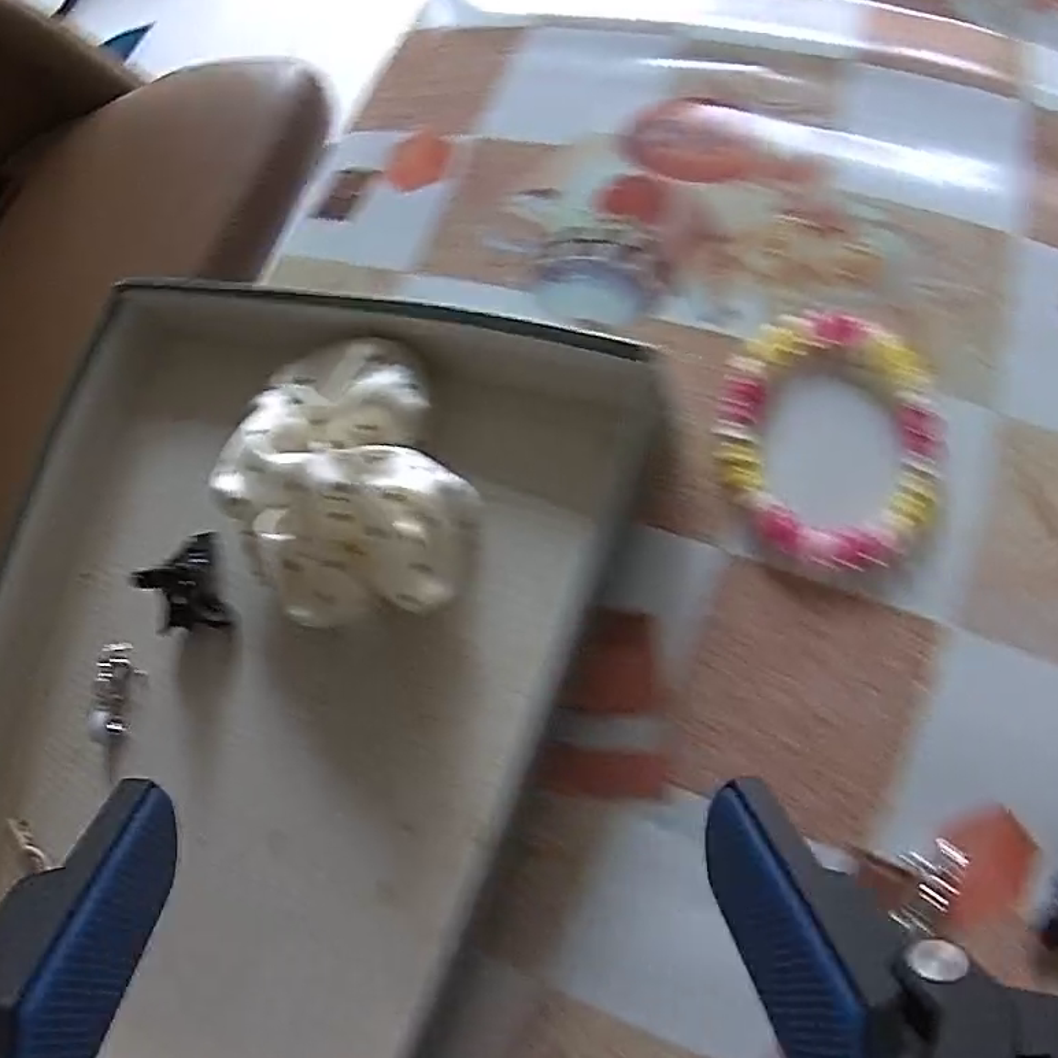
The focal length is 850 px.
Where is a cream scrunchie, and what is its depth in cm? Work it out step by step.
Location: (341, 513)
Endpoints: (244, 540), (427, 457)
Size in pixels = sqrt((427 - 244)^2 + (540 - 457)^2) = 201 px
Real size ≈ 5.6 cm
Depth = focal length * real size / size in pixels = 850 * 5.6 / 201 = 23.7 cm
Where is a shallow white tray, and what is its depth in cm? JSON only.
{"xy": [341, 779], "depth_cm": 24.2}
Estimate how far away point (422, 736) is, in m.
0.24
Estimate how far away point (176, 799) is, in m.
0.26
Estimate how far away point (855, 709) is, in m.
0.20
